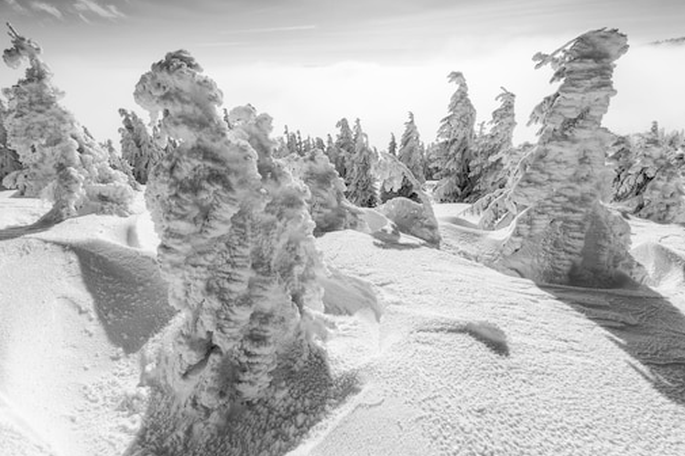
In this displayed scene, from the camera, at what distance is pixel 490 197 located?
23772 millimetres

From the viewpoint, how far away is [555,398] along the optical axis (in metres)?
7.16

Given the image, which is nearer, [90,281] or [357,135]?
[90,281]

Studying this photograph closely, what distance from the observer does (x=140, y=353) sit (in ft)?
37.4

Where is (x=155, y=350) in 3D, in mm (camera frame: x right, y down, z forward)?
(-5854, 3829, 11393)

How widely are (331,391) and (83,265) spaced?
11389 mm

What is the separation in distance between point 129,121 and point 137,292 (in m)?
41.7

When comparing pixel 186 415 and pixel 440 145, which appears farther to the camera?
pixel 440 145

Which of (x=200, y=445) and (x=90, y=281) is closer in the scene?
(x=200, y=445)

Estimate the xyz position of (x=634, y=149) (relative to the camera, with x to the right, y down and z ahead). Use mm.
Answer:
(24656, -6593, 33142)

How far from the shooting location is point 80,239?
14.6 meters

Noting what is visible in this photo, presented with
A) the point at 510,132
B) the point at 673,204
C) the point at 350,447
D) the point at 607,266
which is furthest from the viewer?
the point at 510,132

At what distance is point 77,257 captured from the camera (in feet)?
45.4

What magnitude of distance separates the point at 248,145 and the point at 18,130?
1871 centimetres

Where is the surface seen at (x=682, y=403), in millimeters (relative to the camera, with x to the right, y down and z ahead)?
(6524, 3385, 7465)

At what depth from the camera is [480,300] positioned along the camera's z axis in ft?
37.2

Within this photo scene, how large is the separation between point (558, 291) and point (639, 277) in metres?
3.96

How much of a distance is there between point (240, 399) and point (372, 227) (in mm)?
12699

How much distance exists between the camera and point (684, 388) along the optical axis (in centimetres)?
797

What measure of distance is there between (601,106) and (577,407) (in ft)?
39.1

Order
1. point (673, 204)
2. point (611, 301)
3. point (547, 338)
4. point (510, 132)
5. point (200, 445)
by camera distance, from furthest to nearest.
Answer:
point (510, 132), point (673, 204), point (611, 301), point (547, 338), point (200, 445)

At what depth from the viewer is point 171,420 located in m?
8.37

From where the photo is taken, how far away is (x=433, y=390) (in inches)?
275
